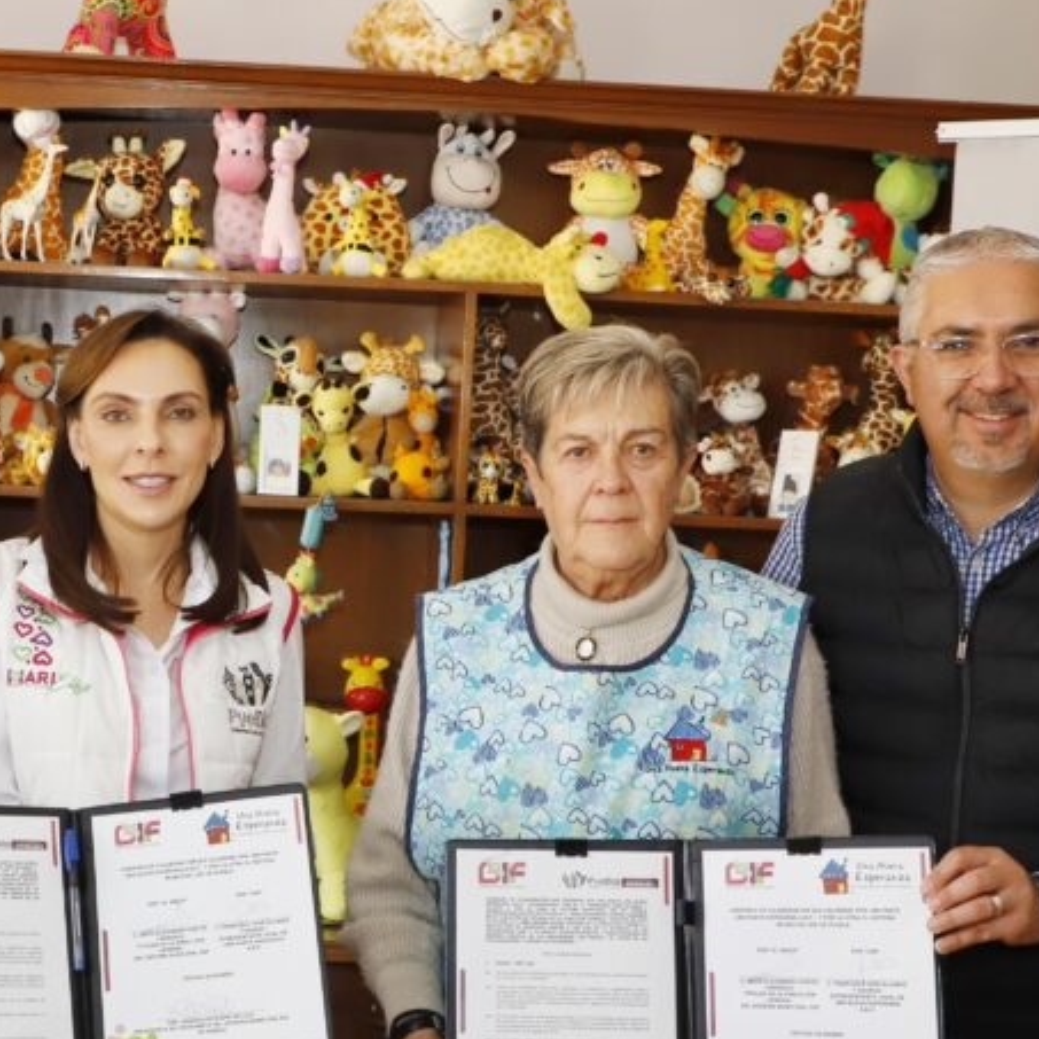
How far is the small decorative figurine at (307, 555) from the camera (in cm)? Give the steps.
Edges: (308, 506), (316, 619)
Actual span: about 22.4 cm
Span in the image = sqrt((316 - 308)^2 + (619 - 506)^2) = 113 px
Focal length: about 1710 px
Distance from the camera = focal length * actual span / span in the image = 1710 * 22.4 / 113 = 339.0 cm
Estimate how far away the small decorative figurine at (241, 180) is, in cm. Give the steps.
Edges: (240, 111), (240, 269)
Actual span: about 31.5 cm
Span in the image = 269 - 111 = 158 px
Distance from the camera = focal length * actual span / span in the image = 1710 * 31.5 / 158 = 340.9 cm
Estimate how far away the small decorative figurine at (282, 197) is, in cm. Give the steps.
Edges: (288, 123), (283, 274)
Actual span: about 29.7 cm
Span in the image = sqrt((288 - 283)^2 + (274 - 123)^2) = 151 px
Distance from the camera = focal length * actual span / span in the image = 1710 * 29.7 / 151 = 336.3 cm
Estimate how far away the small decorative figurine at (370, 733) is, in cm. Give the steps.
Edges: (348, 656), (358, 814)
Actual span: about 31.1 cm
Span in the image = sqrt((358 - 348)^2 + (814 - 656)^2) = 158 px
Distance from the camera = focal length * actual span / span in the image = 1710 * 31.1 / 158 = 336.6 cm
